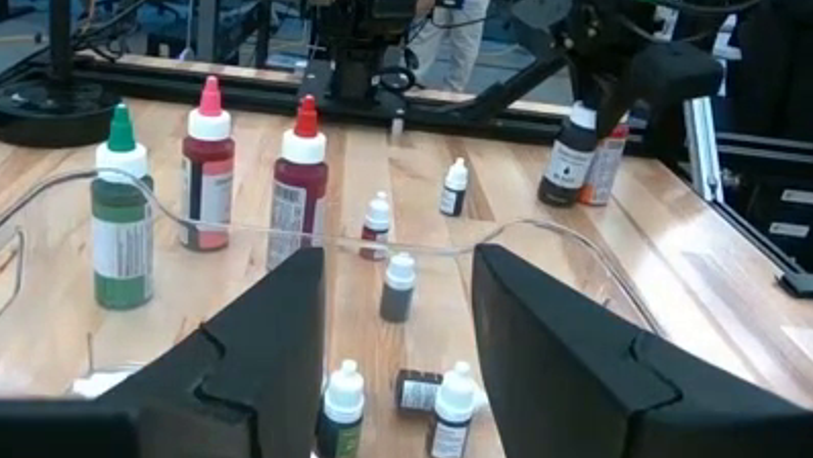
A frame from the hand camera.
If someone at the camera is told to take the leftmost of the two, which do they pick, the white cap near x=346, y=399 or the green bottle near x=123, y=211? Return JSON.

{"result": "the green bottle"}

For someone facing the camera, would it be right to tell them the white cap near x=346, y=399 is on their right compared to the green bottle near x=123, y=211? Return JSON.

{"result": "no"}

